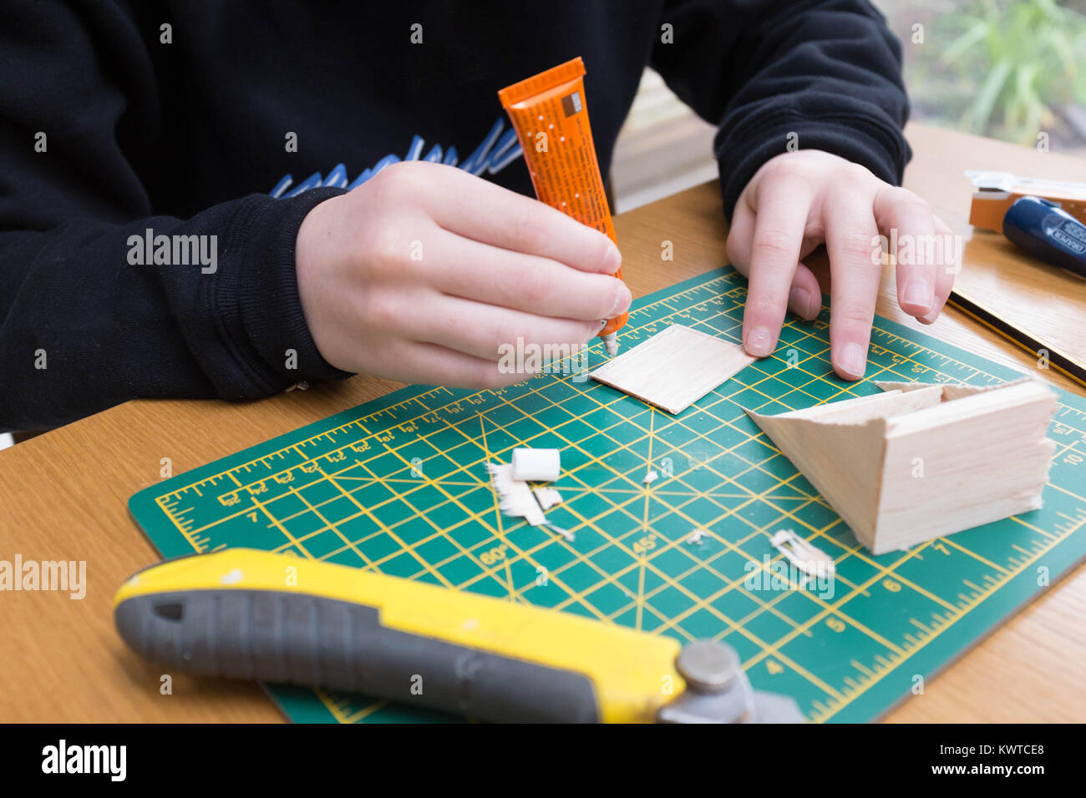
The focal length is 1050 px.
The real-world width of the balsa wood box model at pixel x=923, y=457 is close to 4 cm.
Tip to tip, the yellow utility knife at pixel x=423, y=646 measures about 17 cm.
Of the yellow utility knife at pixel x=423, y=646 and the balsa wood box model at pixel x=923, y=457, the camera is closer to the yellow utility knife.
